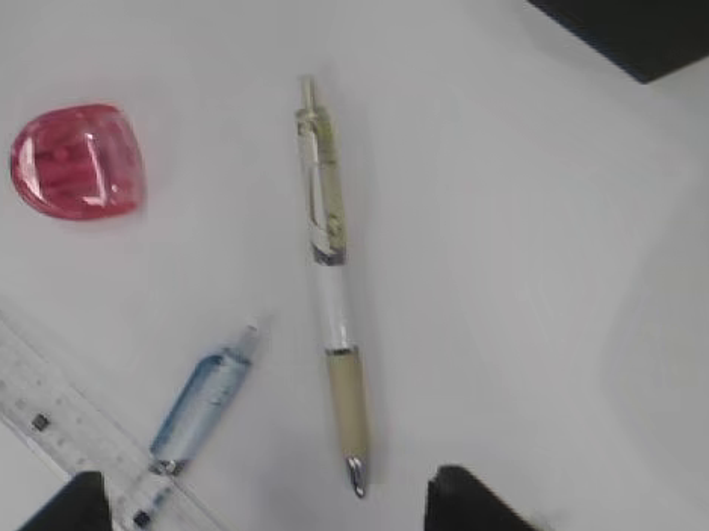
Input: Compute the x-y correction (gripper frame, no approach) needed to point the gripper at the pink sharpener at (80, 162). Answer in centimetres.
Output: 5.9 centimetres to the left, then 2.2 centimetres up
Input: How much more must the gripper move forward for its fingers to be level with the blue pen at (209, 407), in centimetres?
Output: About 13.5 centimetres
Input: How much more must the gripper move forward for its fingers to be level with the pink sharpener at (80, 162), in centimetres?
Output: About 15.6 centimetres
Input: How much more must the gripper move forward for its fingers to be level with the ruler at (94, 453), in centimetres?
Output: About 13.9 centimetres
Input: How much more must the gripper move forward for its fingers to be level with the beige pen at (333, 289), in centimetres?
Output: About 14.7 centimetres
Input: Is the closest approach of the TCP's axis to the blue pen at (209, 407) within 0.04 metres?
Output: No
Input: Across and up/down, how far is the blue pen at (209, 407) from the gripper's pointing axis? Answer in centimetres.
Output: 1.8 centimetres to the left, then 6.2 centimetres down
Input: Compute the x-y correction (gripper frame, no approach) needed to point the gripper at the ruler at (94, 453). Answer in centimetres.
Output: 6.2 centimetres to the left, then 8.3 centimetres down
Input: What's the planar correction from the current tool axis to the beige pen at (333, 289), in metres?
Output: 0.027 metres to the right, then 0.022 metres down
